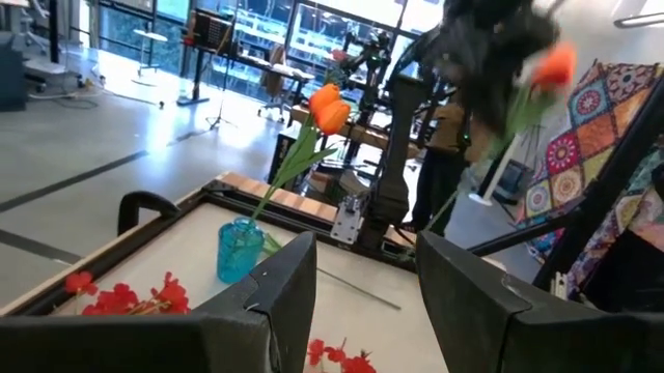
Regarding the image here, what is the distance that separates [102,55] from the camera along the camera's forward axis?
4.49 m

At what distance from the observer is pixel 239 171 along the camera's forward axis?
3.01 m

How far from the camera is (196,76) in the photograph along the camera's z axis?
4.59 m

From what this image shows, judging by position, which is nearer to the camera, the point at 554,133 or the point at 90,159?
the point at 90,159

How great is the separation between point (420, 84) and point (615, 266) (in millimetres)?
2624

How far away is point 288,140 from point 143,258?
228.0 centimetres

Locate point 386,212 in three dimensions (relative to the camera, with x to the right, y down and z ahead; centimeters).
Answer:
(10.0, 4.5, 66.1)

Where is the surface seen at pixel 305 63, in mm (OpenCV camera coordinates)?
(-395, -1671, 4441)

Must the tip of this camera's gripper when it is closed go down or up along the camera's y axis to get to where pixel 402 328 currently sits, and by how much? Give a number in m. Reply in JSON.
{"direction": "down", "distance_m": 0.206}

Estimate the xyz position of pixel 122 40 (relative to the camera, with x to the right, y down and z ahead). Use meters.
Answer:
(-2.870, -2.014, 4.494)

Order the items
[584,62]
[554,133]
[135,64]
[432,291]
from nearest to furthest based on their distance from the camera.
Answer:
[432,291] → [554,133] → [584,62] → [135,64]

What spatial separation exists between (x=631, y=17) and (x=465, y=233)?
301.8cm

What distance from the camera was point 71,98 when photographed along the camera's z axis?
3347mm

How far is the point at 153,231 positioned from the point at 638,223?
9.805ft

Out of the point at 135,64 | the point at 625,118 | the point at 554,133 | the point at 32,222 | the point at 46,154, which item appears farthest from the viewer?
the point at 135,64

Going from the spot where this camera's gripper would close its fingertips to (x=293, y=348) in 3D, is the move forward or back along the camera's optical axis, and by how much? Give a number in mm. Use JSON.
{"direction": "back", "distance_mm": 34}

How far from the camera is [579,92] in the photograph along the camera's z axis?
128.47 inches

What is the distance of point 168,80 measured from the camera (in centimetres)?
471.8

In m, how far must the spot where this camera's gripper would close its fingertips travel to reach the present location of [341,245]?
0.61

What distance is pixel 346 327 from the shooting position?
50.8 cm

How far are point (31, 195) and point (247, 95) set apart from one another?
318.5 cm

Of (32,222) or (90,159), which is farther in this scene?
(90,159)

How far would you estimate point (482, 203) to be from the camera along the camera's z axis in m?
4.29

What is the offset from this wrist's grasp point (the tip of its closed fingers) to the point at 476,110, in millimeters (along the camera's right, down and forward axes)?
(156, -112, 284)

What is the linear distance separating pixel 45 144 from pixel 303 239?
10.365 ft

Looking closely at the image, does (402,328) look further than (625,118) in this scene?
No

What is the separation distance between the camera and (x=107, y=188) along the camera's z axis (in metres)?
2.15
